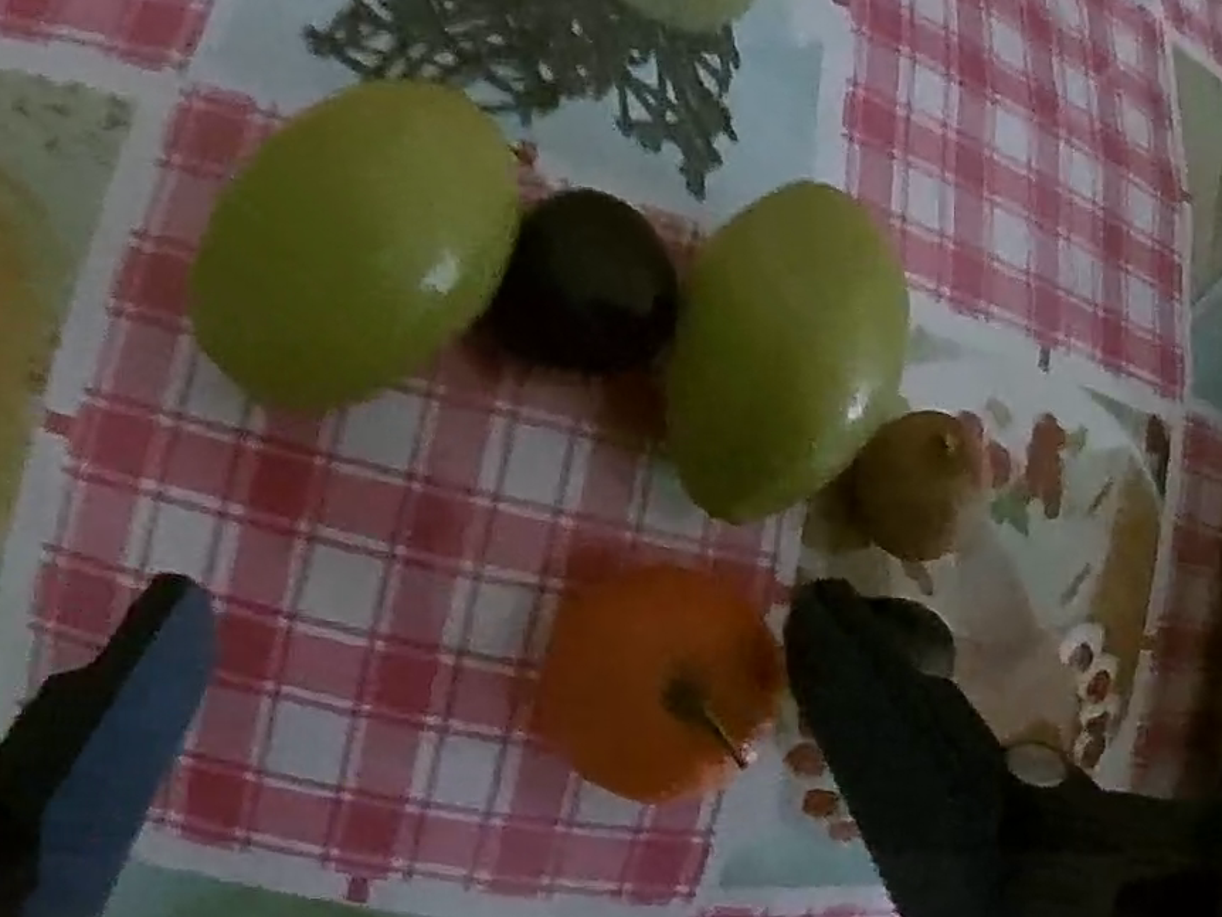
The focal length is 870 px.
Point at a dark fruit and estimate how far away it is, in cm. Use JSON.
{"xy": [583, 282], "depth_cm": 12.9}
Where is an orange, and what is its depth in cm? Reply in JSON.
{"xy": [659, 685], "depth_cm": 11.4}
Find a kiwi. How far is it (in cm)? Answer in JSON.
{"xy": [912, 482], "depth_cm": 13.7}
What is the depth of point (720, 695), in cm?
11.4
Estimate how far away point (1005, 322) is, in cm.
16.8
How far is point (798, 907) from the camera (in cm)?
14.0
